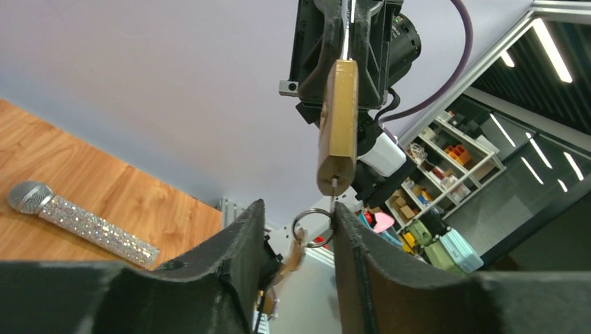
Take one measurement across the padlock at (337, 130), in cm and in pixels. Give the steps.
True size: about 6.4 cm
Endpoints: (334, 198), (342, 58)
Size in the image = sqrt((342 - 334)^2 + (198 - 58)^2) = 140 px
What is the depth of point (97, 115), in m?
0.707
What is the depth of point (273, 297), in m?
0.699
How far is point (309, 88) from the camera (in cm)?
19.0
